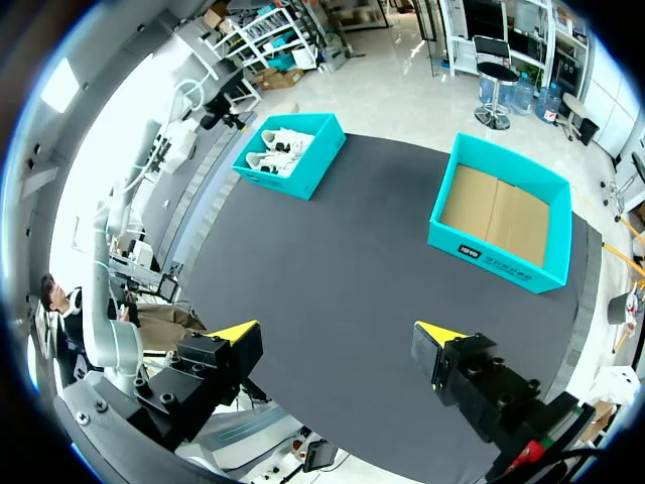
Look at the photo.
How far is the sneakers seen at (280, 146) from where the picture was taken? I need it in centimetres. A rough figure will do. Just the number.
77
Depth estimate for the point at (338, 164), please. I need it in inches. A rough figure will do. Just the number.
29
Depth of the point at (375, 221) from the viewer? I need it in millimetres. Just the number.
610
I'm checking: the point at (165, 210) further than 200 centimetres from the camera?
no
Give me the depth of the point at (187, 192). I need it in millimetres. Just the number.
1180
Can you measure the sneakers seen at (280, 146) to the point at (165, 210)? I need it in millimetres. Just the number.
1287
